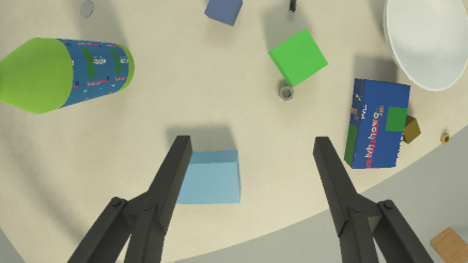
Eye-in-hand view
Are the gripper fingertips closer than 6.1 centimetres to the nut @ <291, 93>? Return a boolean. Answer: false
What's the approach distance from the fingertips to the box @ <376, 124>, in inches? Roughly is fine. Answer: Around 4 inches forward.
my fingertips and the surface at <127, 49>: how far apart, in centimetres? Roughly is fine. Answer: The gap is 22 centimetres.
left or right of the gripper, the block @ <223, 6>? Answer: Left, I think.
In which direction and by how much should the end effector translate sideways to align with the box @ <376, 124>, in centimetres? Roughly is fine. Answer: Maybe 14 centimetres right.
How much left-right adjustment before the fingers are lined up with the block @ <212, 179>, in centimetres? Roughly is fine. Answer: That's 5 centimetres left.
